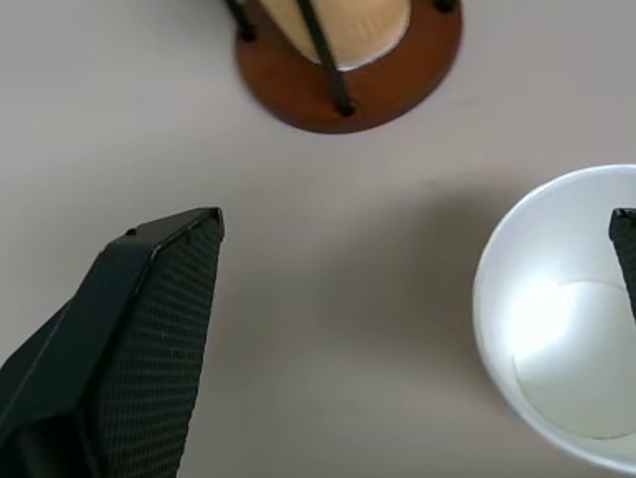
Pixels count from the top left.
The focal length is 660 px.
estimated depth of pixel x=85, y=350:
6.7 cm
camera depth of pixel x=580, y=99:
26.2 cm
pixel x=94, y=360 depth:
6.6 cm
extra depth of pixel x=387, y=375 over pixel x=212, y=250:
14.3 cm
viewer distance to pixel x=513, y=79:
27.0 cm
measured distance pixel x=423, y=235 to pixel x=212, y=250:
16.7 cm
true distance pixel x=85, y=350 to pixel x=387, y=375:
19.0 cm
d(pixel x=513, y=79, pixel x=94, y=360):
24.3 cm
